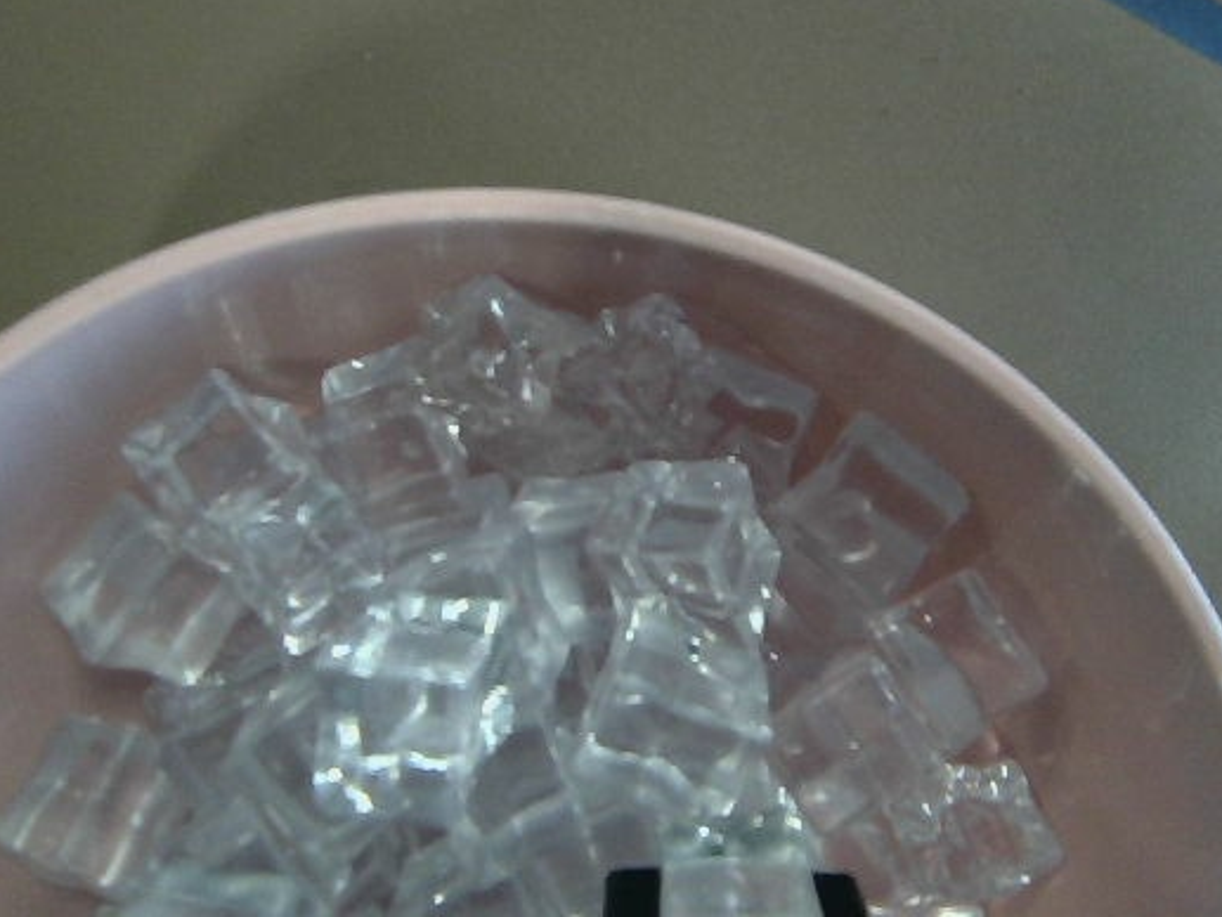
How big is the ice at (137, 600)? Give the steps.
Actual size ≈ 2.9 cm
Edges: (76, 548), (210, 664)
Size in the image = sqrt((210 - 76)^2 + (664 - 548)^2) = 177 px
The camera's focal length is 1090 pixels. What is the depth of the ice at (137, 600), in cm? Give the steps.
Depth = focal length * actual size / size in the image = 1090 * 2.9 / 177 = 17.9 cm
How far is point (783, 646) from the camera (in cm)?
17.8
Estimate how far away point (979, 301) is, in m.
0.226
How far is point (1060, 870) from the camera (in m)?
0.183
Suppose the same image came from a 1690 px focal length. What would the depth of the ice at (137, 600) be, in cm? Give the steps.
Depth = focal length * actual size / size in the image = 1690 * 2.9 / 177 = 27.7 cm
